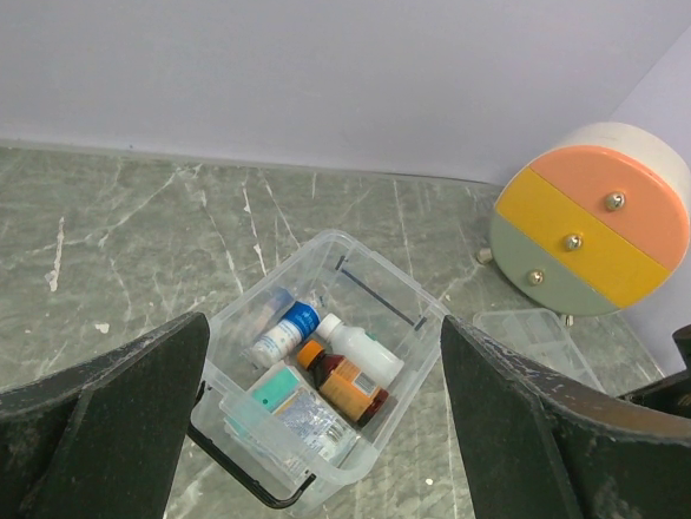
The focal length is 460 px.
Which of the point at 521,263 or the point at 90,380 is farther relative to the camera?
the point at 521,263

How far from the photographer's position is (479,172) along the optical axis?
2.983 ft

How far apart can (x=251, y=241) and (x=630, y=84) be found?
2.379 ft

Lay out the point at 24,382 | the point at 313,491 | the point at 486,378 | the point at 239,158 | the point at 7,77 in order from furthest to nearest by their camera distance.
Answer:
the point at 239,158, the point at 7,77, the point at 24,382, the point at 313,491, the point at 486,378

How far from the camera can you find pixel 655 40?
2.490ft

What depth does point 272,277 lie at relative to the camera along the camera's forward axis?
40.7 centimetres

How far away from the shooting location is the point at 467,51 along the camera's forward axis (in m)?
0.69

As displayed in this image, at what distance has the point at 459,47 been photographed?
0.68 metres

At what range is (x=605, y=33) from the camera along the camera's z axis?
72.5cm

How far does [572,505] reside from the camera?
6.8 centimetres

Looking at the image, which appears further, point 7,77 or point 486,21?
point 486,21

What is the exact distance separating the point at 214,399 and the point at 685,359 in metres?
0.43

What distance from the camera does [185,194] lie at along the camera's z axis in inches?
24.13

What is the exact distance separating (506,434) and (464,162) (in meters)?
0.83

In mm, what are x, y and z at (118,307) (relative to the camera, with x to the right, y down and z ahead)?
(-235, 49, 472)

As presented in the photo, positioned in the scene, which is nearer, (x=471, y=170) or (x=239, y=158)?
(x=239, y=158)

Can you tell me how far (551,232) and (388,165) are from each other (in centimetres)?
30.9

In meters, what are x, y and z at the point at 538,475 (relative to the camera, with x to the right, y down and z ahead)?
(0.034, 0.038, 0.080)

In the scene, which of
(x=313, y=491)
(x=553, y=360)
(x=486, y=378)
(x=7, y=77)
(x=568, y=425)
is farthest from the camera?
(x=553, y=360)

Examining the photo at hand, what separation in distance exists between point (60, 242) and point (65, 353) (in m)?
0.14

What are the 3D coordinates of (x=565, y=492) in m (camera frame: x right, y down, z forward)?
(0.034, 0.036, 0.070)

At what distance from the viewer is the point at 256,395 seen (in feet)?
1.39

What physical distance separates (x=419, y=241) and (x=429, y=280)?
0.256ft
